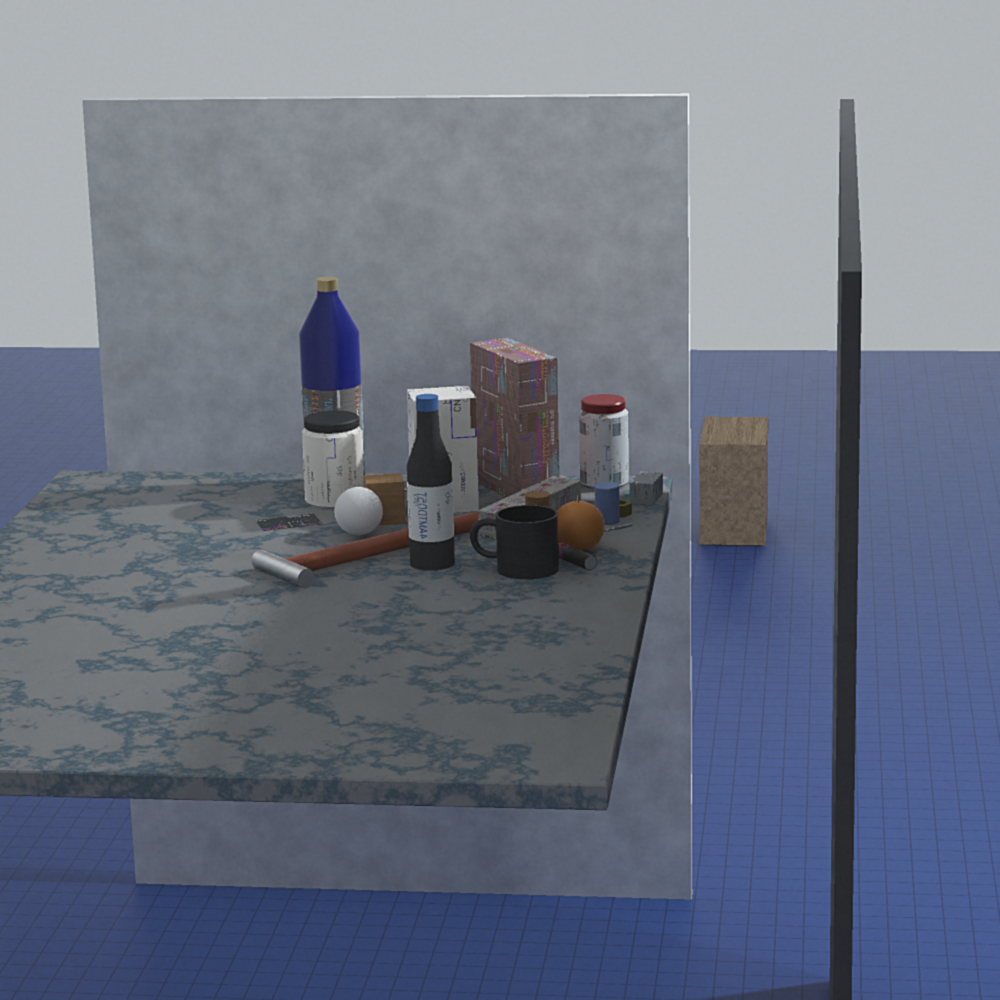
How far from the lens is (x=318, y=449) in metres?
3.800

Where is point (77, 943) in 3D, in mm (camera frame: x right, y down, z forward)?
(-690, 724, 4357)

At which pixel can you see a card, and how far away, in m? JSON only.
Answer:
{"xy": [288, 522], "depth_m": 3.769}

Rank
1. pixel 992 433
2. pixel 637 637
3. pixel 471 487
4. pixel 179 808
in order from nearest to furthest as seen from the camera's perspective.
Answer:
pixel 637 637 < pixel 471 487 < pixel 179 808 < pixel 992 433

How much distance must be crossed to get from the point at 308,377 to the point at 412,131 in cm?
50.4

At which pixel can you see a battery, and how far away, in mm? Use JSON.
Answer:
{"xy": [577, 557], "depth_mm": 3532}

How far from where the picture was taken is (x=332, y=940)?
4.345 m

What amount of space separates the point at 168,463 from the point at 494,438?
721 mm

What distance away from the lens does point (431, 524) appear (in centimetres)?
352.5

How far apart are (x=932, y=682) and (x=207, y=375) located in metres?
1.844

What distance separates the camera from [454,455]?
3771 mm

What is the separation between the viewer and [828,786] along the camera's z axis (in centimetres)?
491.3

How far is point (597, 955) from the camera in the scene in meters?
4.269

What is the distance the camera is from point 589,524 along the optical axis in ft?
11.739

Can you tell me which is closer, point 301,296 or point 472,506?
point 472,506

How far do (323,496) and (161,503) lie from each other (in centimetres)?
24.7

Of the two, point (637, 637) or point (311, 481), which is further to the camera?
point (311, 481)

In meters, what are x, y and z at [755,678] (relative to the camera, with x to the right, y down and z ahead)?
(0.523, 0.366, 5.468)

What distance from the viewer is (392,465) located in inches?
169.60
